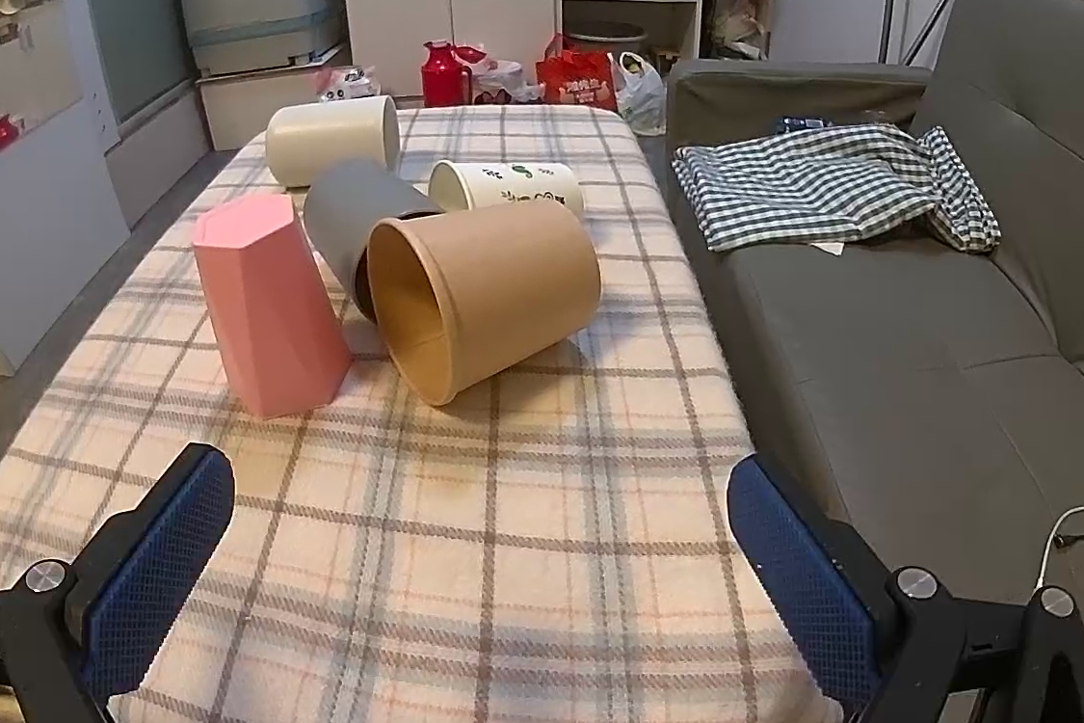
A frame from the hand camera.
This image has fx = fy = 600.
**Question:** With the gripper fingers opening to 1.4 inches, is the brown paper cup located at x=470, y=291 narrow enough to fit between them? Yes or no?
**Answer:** No.

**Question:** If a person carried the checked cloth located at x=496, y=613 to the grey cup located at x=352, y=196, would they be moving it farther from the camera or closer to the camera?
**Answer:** Farther.

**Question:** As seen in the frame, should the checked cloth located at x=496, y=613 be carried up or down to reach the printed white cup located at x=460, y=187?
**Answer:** Up.

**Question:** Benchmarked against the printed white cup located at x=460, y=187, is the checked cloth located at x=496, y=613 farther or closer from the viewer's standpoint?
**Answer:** Closer.

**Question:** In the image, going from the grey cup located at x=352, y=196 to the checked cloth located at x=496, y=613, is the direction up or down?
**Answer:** Down.

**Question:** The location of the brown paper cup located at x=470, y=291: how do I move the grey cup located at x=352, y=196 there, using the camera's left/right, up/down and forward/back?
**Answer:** 2.8 inches to the right / 2.1 inches down / 3.4 inches back.

